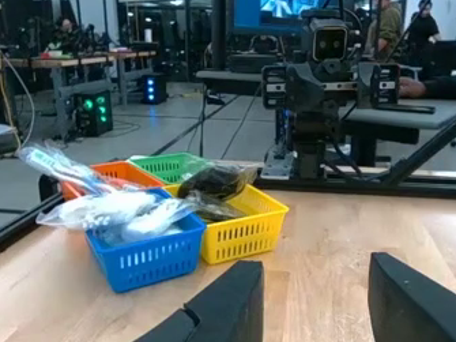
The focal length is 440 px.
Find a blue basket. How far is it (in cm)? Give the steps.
Location: (143, 262)
Opposite edges: (100, 263), (199, 245)
Apparent size = √((199 - 100)² + (263 - 245)²) = 101 px
Real size ≈ 10.3 cm
Depth = focal length × real size / apparent size = 440 × 10.3 / 101 = 44.9 cm
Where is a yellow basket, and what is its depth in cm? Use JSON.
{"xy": [247, 236], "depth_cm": 52.4}
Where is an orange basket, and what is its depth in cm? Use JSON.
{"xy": [120, 171], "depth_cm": 69.5}
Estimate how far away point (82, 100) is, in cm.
471.4
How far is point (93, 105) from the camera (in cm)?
474.5
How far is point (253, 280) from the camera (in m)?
0.09
